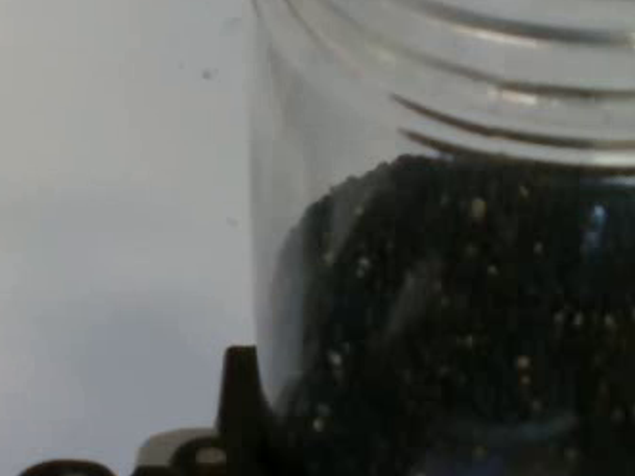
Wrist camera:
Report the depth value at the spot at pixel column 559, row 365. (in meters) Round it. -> 0.13
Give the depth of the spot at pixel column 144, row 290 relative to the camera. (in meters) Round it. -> 0.36
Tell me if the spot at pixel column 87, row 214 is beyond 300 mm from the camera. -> Yes.
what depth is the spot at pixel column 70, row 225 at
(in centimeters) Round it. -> 38
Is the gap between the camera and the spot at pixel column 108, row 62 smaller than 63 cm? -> Yes.
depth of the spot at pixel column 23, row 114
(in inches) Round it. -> 16
